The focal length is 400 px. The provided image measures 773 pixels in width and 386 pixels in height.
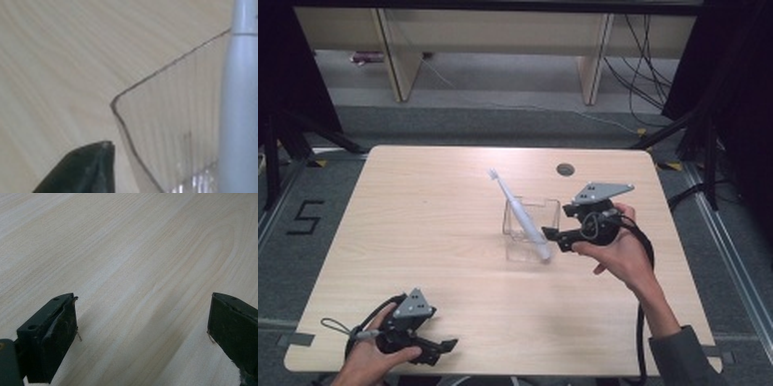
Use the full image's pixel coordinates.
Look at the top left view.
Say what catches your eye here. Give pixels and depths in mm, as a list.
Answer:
- white electric toothbrush [242, 132]: 198 mm

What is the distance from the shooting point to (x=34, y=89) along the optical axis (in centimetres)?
36.6

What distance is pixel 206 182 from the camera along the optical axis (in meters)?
0.280

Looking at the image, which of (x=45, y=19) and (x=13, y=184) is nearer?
(x=13, y=184)

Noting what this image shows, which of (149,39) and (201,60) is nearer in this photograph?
(201,60)

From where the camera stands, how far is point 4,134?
33.6 cm

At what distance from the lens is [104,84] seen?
36.1 centimetres

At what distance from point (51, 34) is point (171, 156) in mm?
212

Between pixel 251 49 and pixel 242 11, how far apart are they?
0.019 metres

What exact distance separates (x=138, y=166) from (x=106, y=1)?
27.6 centimetres

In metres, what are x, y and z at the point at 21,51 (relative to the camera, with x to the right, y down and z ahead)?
(-0.097, -0.041, 0.402)

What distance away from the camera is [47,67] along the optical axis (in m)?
0.383

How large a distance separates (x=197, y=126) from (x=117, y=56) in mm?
152

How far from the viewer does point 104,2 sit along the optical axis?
0.440 meters

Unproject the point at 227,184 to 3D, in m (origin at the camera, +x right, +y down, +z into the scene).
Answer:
(0.051, 0.045, 0.200)

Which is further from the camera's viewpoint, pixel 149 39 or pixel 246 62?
pixel 149 39

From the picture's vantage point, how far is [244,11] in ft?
0.660

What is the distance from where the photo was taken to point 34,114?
0.346 meters
